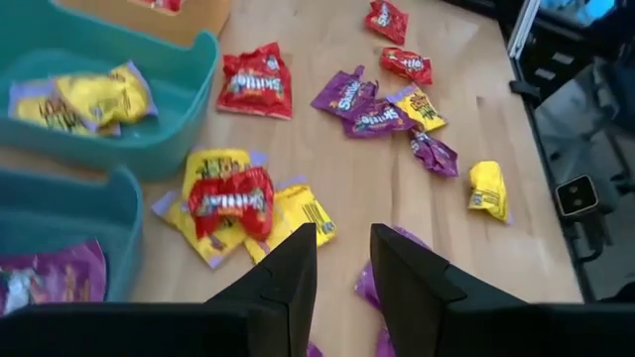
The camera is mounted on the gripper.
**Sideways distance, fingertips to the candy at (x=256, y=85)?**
Left 8.2 cm

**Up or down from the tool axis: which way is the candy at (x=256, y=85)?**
Up

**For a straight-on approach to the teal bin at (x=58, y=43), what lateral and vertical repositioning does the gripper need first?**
Left 27.3 cm; up 7.7 cm

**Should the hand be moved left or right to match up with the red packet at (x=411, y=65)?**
Right

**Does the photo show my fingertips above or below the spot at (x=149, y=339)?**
Above

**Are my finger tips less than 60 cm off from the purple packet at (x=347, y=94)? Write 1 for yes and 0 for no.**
1

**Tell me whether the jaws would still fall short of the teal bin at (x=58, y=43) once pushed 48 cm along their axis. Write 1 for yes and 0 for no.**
0

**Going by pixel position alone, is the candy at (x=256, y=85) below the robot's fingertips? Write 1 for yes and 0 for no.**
0

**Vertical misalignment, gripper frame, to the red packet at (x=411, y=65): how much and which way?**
Up 5.5 cm

